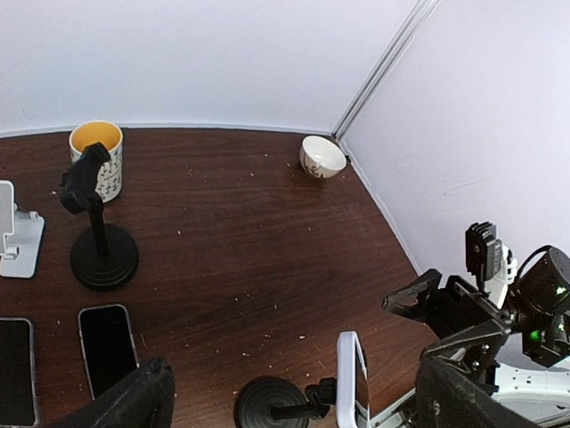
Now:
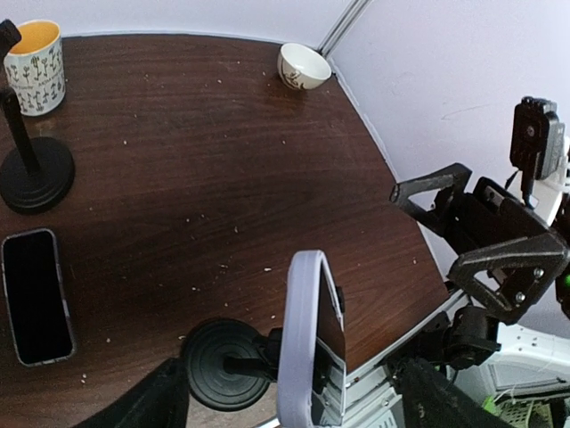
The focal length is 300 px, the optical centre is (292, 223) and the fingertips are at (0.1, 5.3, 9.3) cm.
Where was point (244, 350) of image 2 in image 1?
[286, 401]
